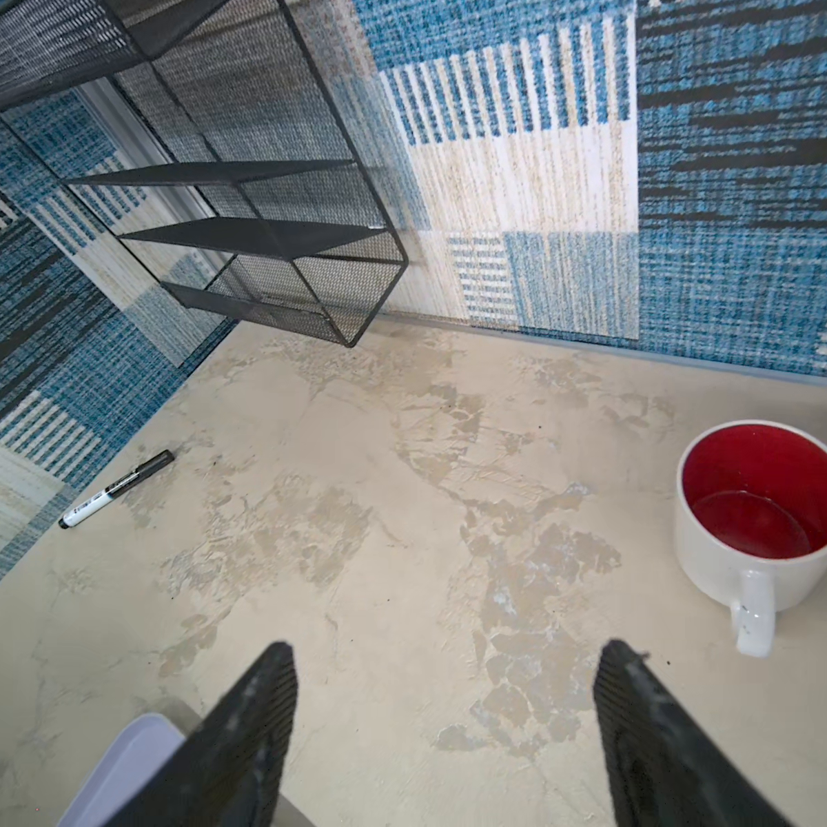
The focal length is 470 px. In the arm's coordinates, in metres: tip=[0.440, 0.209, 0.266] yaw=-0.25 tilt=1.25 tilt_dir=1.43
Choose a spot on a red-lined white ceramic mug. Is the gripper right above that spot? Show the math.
Red-lined white ceramic mug: pixel (764, 486)
Spot straight below the gripper: (578, 807)
Gap right in the image ≈ 0.158 m
Gap up in the image ≈ 0.150 m
Image right, in the arm's axes = (cos(yaw), sin(yaw)) = (cos(-0.25), sin(-0.25)) = (0.969, -0.247)
Image up, in the arm's axes = (-sin(yaw), cos(yaw)) = (0.247, 0.969)
Move = gap right * image right + gap up * image up = 0.158 * (0.969, -0.247) + 0.150 * (0.247, 0.969) = (0.190, 0.106) m
Goal = tip + move = (0.440, 0.209) + (0.190, 0.106) = (0.630, 0.315) m
Distance to move = sqrt(0.190^2 + 0.106^2) = 0.218 m
Lined up (within 0.02 m)? 0.218 >= 0.02, so no
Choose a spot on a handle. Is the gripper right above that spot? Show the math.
Handle: pixel (754, 607)
Spot straight below the gripper: (578, 807)
Gap right in the image ≈ 0.111 m
Gap up in the image ≈ 0.066 m
Image right, in the arm's axes = (cos(yaw), sin(yaw)) = (cos(-0.25), sin(-0.25)) = (0.969, -0.247)
Image up, in the arm's axes = (-sin(yaw), cos(yaw)) = (0.247, 0.969)
Move = gap right * image right + gap up * image up = 0.111 * (0.969, -0.247) + 0.066 * (0.247, 0.969) = (0.124, 0.037) m
Goal = tip + move = (0.440, 0.209) + (0.124, 0.037) = (0.564, 0.246) m
Distance to move = sqrt(0.124^2 + 0.037^2) = 0.129 m
Lined up (within 0.02 m)? 0.129 >= 0.02, so no
